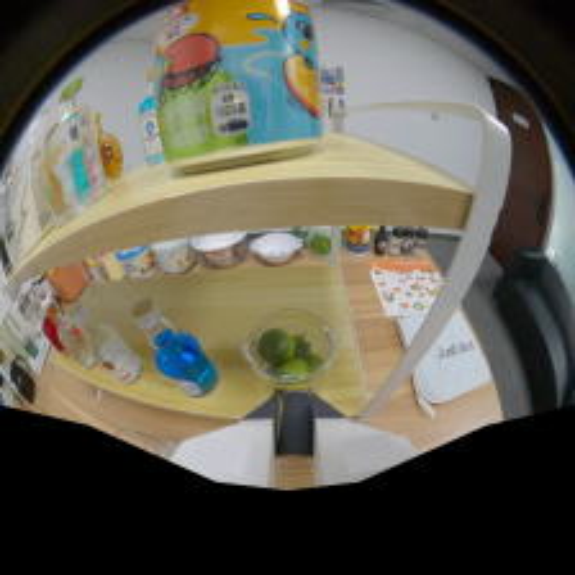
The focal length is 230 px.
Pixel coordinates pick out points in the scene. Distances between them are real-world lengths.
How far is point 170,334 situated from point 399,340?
382mm

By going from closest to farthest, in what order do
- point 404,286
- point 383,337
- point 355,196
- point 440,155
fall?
point 355,196, point 383,337, point 404,286, point 440,155

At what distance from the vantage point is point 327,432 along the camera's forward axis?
77 millimetres

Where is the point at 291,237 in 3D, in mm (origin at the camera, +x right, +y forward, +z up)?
(10, 589, 138)

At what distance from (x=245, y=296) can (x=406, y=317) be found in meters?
0.309

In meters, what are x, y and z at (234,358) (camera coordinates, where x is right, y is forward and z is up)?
(-0.050, 0.201, -0.065)

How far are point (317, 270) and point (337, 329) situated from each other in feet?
0.314

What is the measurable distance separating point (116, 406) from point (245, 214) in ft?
1.555

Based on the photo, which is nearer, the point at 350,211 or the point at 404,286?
the point at 350,211

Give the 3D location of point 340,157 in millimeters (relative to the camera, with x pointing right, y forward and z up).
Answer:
(15, 55, 37)

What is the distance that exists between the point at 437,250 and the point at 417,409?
6.556 feet

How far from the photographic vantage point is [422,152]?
4.712 feet

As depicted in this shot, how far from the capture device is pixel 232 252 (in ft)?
1.713

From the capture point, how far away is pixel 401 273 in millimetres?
513

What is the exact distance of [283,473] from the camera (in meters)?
0.229

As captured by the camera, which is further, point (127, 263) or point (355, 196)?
point (127, 263)

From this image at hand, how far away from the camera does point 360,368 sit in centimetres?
18.4

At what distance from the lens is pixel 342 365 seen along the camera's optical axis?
0.188 m

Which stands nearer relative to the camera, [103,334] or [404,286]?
[103,334]

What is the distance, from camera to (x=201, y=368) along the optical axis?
15.6cm

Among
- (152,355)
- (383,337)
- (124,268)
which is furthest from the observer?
(124,268)

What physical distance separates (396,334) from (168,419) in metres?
0.438

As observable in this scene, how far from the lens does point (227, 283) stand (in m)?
0.281
